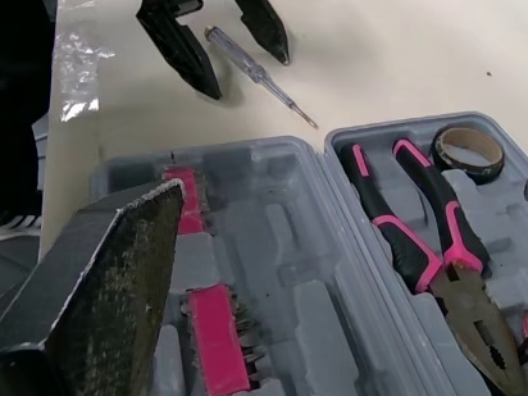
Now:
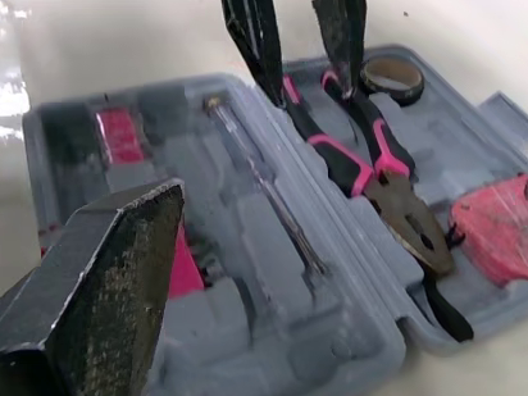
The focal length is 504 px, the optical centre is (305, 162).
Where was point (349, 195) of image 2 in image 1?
[413, 291]
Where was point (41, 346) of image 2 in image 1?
on the gripper
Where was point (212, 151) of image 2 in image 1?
[273, 223]
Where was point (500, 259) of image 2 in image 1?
out of view
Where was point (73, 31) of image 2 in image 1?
[150, 76]
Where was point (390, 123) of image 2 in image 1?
[464, 205]
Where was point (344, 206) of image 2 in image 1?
[406, 305]
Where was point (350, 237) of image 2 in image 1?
[411, 343]
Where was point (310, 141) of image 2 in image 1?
[376, 222]
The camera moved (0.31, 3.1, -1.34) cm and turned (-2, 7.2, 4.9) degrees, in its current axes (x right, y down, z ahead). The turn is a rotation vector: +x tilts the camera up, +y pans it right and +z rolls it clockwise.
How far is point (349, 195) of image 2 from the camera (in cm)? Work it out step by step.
In image 1: (413, 291)
Lens distortion: small
With the camera's turn undone = (413, 291) rotated by (2, -7.2, -4.9) degrees = (357, 263)
Disparity in y = 263 - 195 = 68 px
Pixels from centre = 263 - 162 = 101 px
Depth = (focal length * move down - pixels from centre * move ahead) / disparity = (504 * 3.1 - 101 * (-1.34)) / 68 = (1562.4 - (-135.34)) / 68 = 1697.74 / 68 = 25.0 cm
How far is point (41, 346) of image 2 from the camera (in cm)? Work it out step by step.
In image 1: it moves with the camera, so can't triangulate
Estimated depth ≈ 5.4 cm
